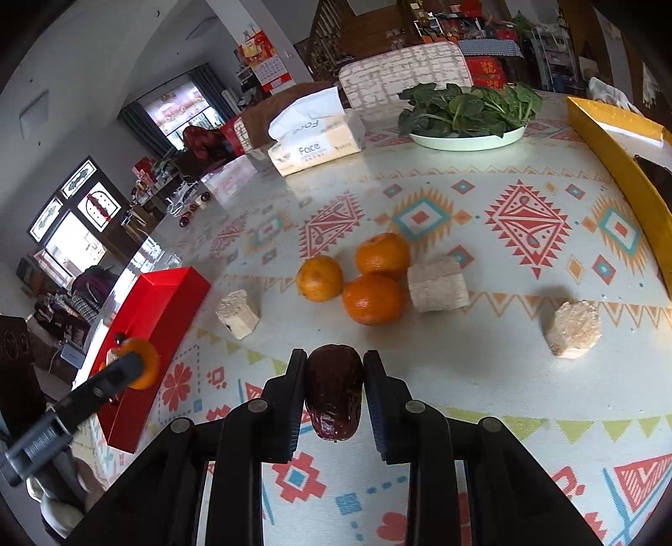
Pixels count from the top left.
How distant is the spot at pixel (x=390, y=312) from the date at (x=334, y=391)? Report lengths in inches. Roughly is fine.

About 2 inches.

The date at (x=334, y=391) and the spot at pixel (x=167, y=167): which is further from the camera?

The spot at pixel (x=167, y=167).

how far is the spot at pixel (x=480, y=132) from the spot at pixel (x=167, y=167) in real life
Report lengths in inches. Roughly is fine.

About 158 inches.

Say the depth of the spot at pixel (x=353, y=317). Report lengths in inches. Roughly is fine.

About 6 inches.

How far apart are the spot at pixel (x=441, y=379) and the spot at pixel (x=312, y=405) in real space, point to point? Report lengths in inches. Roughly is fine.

About 3 inches.

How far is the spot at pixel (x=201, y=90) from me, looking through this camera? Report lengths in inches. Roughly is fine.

About 176 inches.

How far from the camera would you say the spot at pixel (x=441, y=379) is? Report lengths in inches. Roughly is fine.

About 5 inches.

